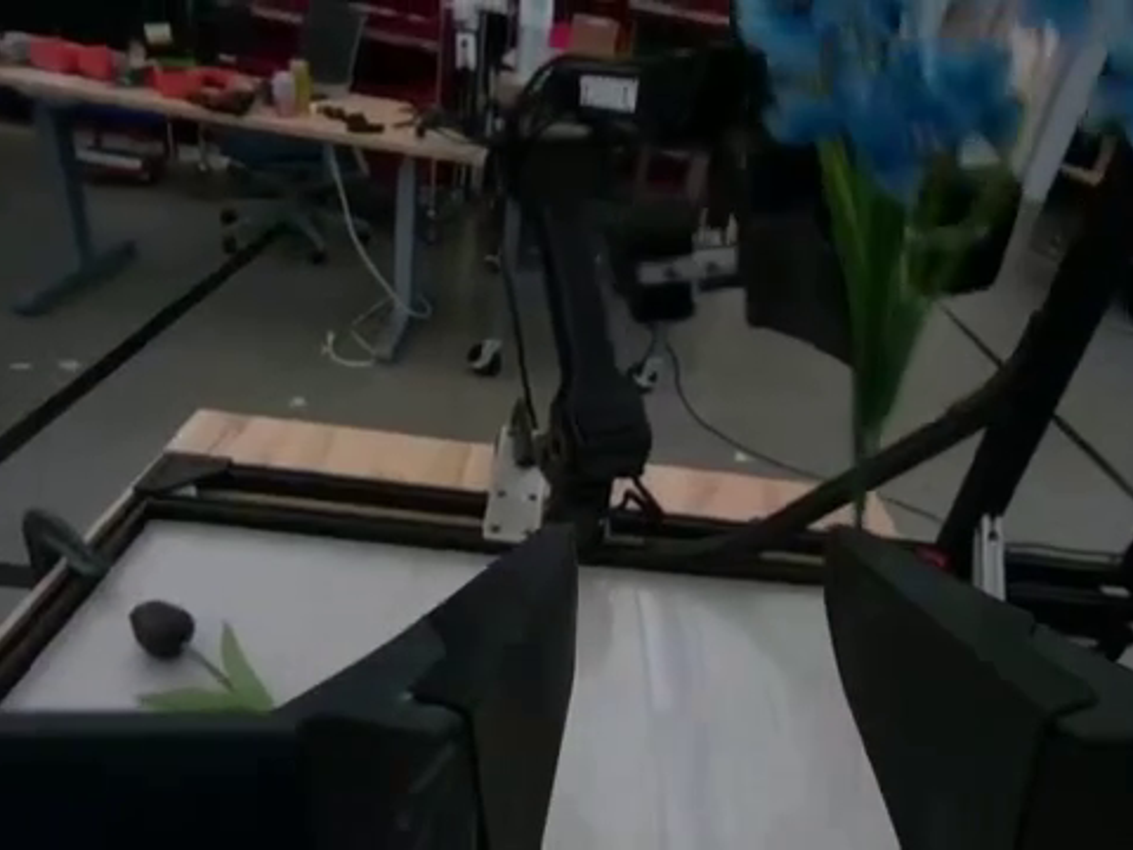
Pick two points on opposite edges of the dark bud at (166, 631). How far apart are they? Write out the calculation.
Real span ≈ 4.3 cm
Endpoints: (139, 604), (182, 647)
Apparent span = √((182 − 139)² + (647 − 604)²) = 61 px
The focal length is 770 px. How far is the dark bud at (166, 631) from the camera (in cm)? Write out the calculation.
Depth = focal length × real span / apparent span = 770 × 4.3 / 61 = 54.3 cm
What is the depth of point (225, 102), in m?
2.485
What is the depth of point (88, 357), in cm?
249.4
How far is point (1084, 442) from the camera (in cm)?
330.6
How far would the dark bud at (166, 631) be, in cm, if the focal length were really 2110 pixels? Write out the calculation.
Depth = focal length × real span / apparent span = 2110 × 4.3 / 61 = 148.7 cm
